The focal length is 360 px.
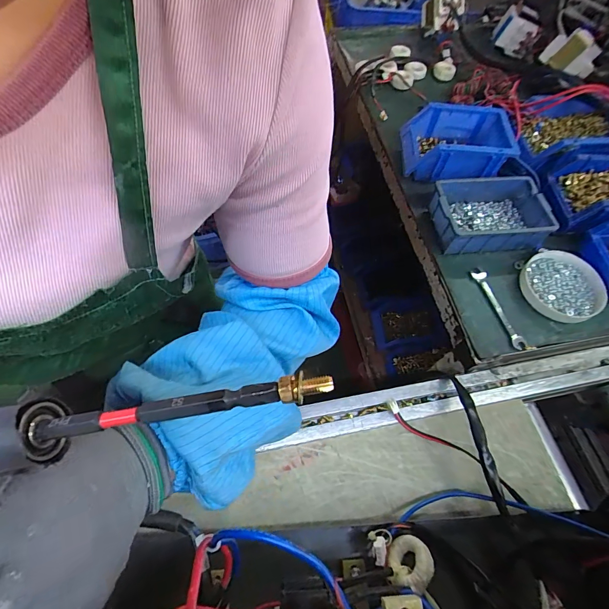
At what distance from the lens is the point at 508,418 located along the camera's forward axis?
0.452 metres

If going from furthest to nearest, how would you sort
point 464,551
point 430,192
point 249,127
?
point 430,192
point 464,551
point 249,127

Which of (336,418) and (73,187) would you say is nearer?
(73,187)

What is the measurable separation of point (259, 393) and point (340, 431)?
0.340m

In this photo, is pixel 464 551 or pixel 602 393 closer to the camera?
pixel 464 551

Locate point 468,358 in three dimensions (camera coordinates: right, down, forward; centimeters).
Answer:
(20.8, 6.9, 46.2)

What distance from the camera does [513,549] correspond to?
348 mm

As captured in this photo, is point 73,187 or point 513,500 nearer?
point 73,187

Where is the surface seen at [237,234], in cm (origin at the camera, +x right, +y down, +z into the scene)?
(-4.8, -5.1, 26.2)

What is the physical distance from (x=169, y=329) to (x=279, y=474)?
198 millimetres

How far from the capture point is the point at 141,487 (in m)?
0.207

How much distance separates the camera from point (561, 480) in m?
0.416

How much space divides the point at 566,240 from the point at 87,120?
1.989 ft

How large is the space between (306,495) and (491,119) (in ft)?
1.989

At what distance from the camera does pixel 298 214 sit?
0.256m

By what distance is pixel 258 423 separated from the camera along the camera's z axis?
0.240m

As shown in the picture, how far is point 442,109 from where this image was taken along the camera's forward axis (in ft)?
1.866

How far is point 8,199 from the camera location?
16.6cm

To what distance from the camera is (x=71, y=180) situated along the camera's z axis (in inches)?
6.83

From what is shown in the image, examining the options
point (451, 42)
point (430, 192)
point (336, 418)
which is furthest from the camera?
point (451, 42)

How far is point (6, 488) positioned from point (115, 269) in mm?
111

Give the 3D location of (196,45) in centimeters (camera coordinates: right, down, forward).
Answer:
(-4.8, -11.4, 16.0)

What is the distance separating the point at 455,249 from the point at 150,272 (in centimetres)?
43.0
